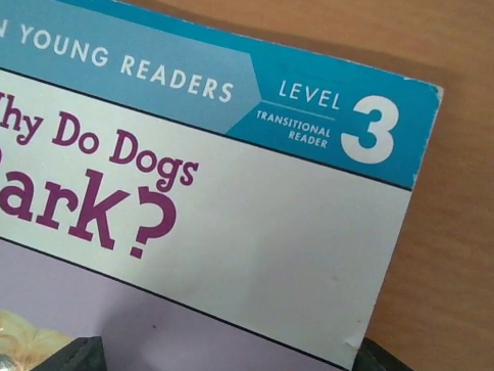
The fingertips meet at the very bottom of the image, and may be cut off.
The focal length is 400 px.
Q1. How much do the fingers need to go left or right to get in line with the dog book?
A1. 1.2 centimeters to the left.

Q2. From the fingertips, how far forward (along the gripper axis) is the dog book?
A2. About 1.7 centimeters.

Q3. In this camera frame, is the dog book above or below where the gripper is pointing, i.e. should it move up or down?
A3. Up.

